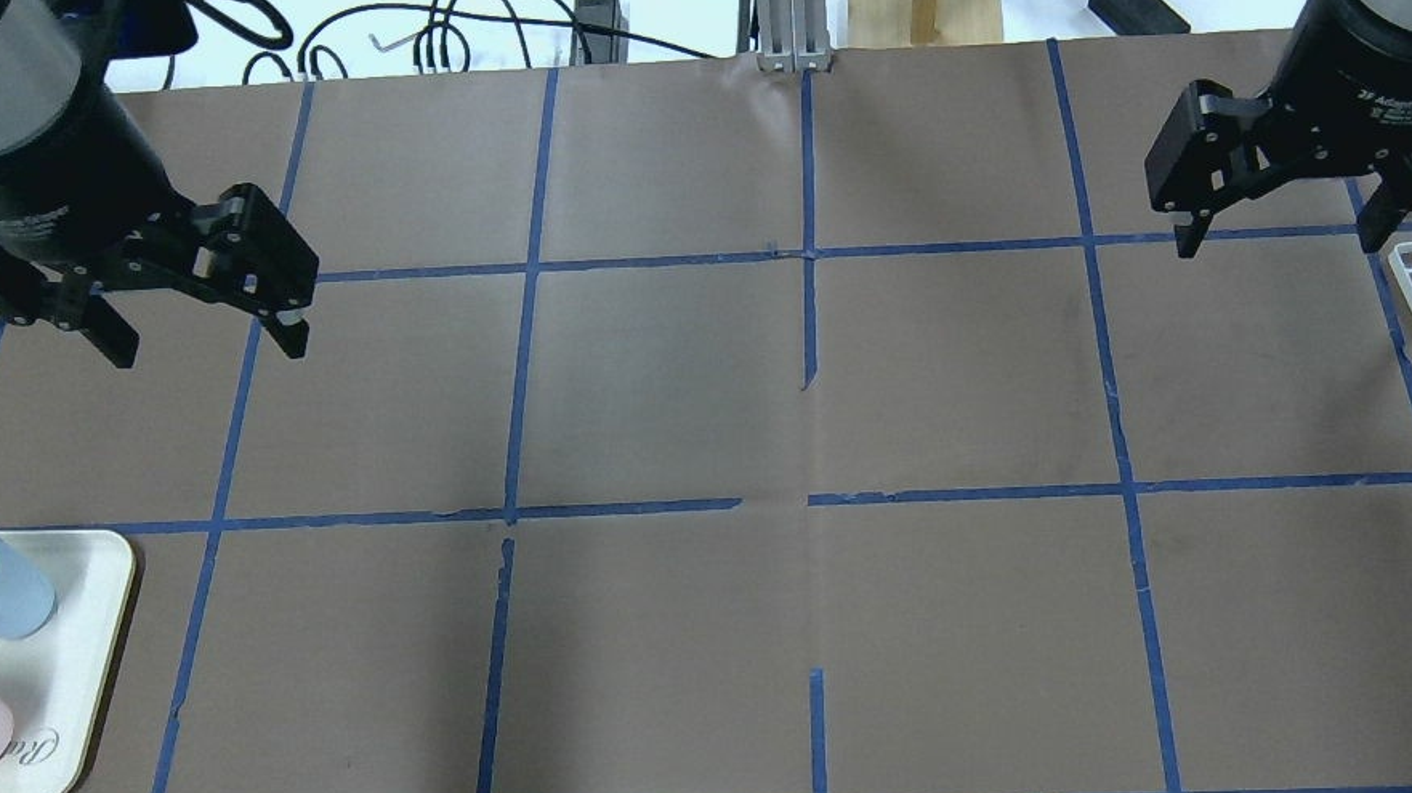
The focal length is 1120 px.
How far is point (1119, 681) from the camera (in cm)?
81.0
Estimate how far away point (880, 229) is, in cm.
98.7
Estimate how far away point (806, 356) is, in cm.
94.2
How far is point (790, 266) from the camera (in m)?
0.98
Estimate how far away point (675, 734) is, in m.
0.81
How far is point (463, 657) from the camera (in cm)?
84.4
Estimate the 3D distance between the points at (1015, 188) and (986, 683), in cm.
45.5
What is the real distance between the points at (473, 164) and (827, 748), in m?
0.64
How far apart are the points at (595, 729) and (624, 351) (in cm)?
32.5
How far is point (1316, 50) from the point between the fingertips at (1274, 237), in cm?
15.4
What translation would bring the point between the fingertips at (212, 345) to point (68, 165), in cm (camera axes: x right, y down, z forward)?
2.2, -4.6, -15.2
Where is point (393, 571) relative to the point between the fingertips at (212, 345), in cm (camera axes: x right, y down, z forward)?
-0.7, 13.2, 28.9
